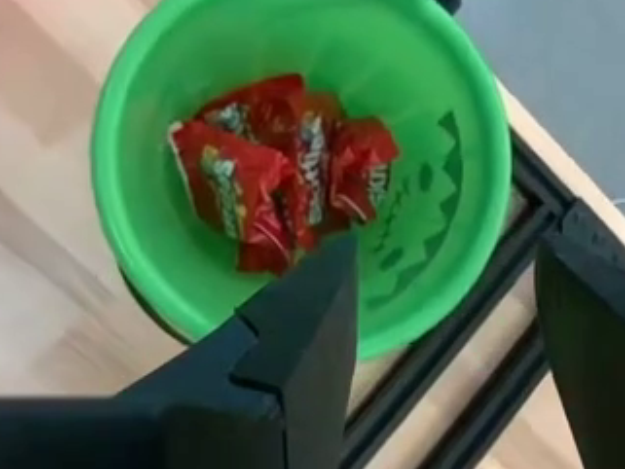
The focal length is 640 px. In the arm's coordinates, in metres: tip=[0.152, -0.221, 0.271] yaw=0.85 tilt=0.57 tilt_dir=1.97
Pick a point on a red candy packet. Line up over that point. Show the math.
Red candy packet: pixel (236, 172)
Spot straight below the gripper: (294, 259)
Gap right in the image ≈ -0.036 m
Gap up in the image ≈ 0.041 m
Image right, in the arm's axes = (cos(yaw), sin(yaw)) = (cos(0.85), sin(0.85)) = (0.660, 0.751)
Image up, in the arm's axes = (-sin(yaw), cos(yaw)) = (-0.751, 0.660)
Move = gap right × image right + gap up × image up = -0.036 × (0.660, 0.751) + 0.041 × (-0.751, 0.660) = (-0.055, 0.000) m
New position = tip + move = (0.152, -0.221) + (-0.055, 0.000) = (0.097, -0.221) m
Length of the move = √((-0.055)² + 0.000²) = 0.055 m
Already lined up (within 0.02 m)? 0.055 ≥ 0.02, so no
